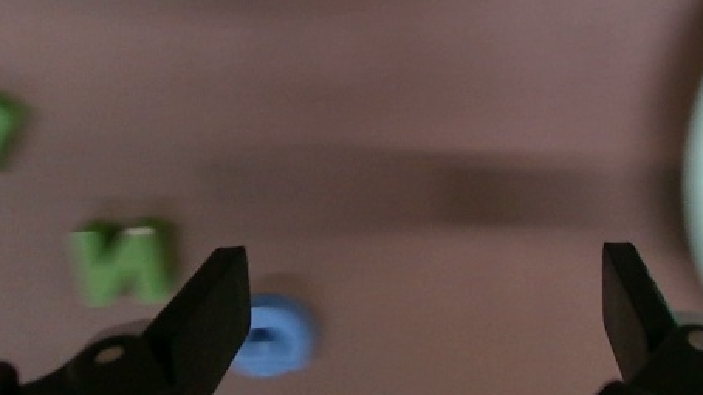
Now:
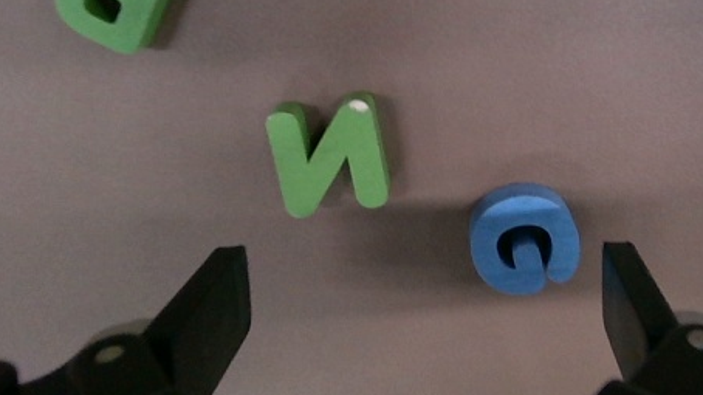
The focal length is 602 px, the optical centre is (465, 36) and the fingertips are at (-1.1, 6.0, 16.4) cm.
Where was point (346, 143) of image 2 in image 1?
[134, 256]
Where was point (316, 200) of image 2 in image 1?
[109, 295]
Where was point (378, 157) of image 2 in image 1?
[156, 269]
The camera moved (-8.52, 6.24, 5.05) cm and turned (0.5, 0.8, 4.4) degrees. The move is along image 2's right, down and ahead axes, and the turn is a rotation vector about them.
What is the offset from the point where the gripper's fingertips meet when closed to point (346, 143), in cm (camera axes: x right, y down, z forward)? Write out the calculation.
In image 1: (134, 256)
Lens distortion: small
Corrected for the turn = (134, 256) rotated by (-0.5, -0.8, -4.4) degrees = (140, 289)
Shift in x = 140 - 346 = -206 px
Pixels from centre = 140 - 465 = -325 px
Depth = (focal length * move right - pixels from centre * move ahead) / shift = (602 * (-8.52) - (-325) * 5.05) / (-206) = (-5129.04 - (-1641.25)) / (-206) = -3487.79 / (-206) = 16.9 cm
Right of the camera = (x - centre x) * depth / focal length = (346 - 465) * 16.9 / 602 = -3.3 cm
Down from the camera = (y - centre y) * depth / focal length = (143 - 36) * 16.9 / 602 = 3.0 cm
From the fingertips = (right, down, depth) - fingertips = (-3.3, 3.0, 16.9) - (-1.1, 6.0, 16.4) = (-2.2, -3.0, 0.5) cm
If I closed now, would that point be between the fingertips? no
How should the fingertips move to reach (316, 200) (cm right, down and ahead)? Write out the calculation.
In image 1: (109, 295)
Lens distortion: small
Corrected for the turn = (109, 295) rotated by (-0.5, -0.8, -4.4) degrees = (118, 331)
Shift in x = 118 - 316 = -198 px
Pixels from centre = 118 - 465 = -347 px
Depth = (focal length * move right - pixels from centre * move ahead) / shift = (602 * (-8.52) - (-347) * 5.05) / (-198) = (-5129.04 - (-1752.35)) / (-198) = -3376.69 / (-198) = 17.1 cm
Right of the camera = (x - centre x) * depth / focal length = (316 - 465) * 17.1 / 602 = -4.2 cm
Down from the camera = (y - centre y) * depth / focal length = (200 - 36) * 17.1 / 602 = 4.7 cm
From the fingertips = (right, down, depth) - fingertips = (-4.2, 4.7, 17.1) - (-1.1, 6.0, 16.4) = (-3.1, -1.3, 0.7) cm
If I closed now, would that point be between the fingertips? maybe
